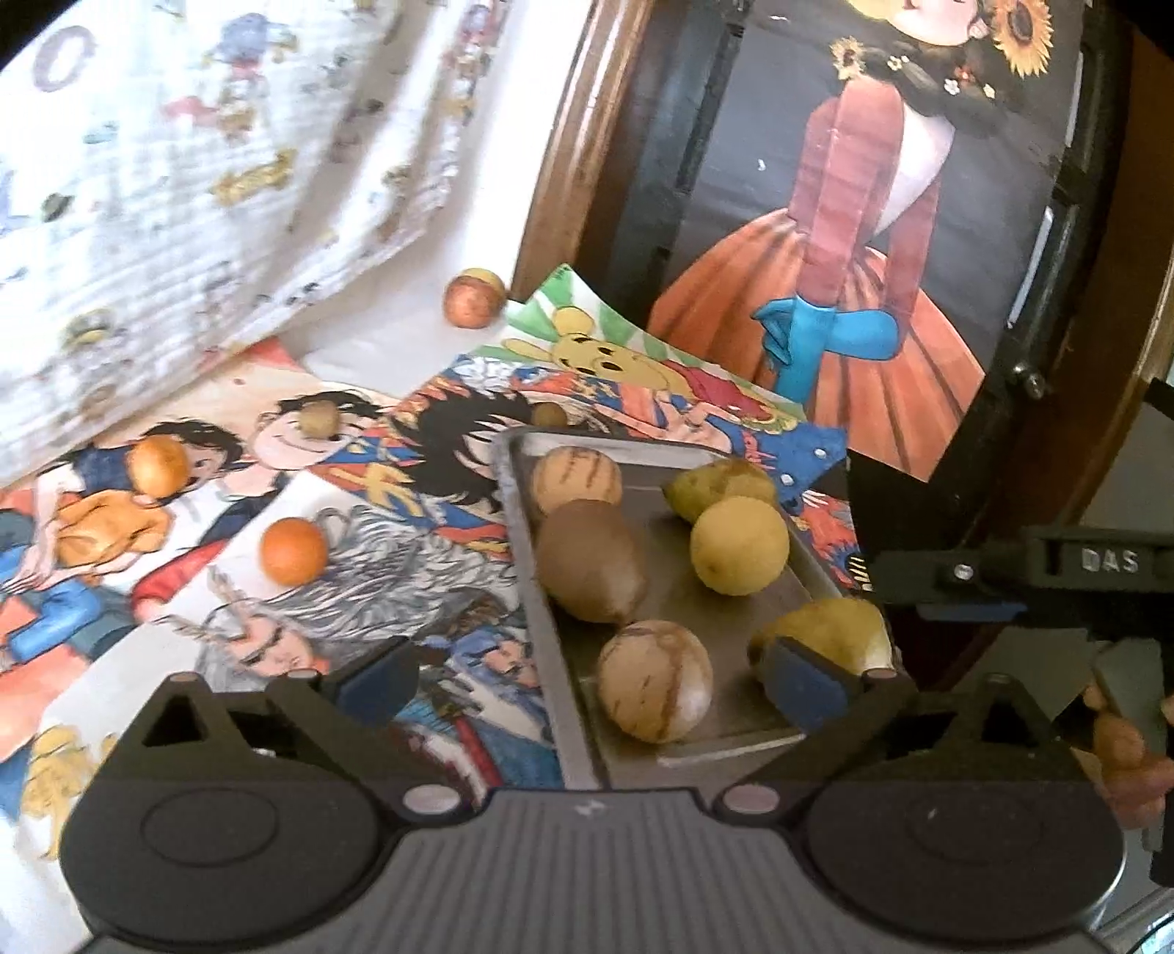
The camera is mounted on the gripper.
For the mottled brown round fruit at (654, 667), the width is 0.045 m.
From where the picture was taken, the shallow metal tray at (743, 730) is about 0.227 m away.
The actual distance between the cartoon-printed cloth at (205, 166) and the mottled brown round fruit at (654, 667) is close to 0.352 m.
